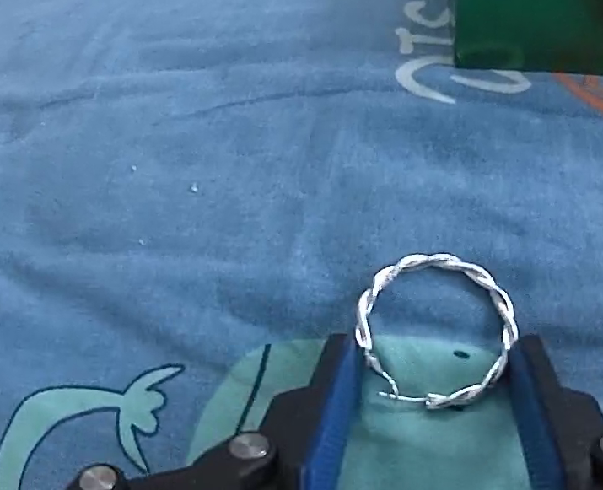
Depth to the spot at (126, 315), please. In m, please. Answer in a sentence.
From where the picture was taken, the spot at (126, 315) is about 0.141 metres away.
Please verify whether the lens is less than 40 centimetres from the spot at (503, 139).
yep
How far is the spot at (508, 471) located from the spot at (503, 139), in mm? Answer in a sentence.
The spot at (508, 471) and the spot at (503, 139) are 99 millimetres apart.
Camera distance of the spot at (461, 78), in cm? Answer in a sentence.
The range from the camera to the spot at (461, 78) is 16.6 centimetres.
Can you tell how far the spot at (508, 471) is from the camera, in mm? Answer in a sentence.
The spot at (508, 471) has a depth from the camera of 99 millimetres.
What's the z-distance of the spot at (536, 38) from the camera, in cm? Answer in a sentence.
From the viewpoint of this photo, the spot at (536, 38) is 15.5 centimetres away.
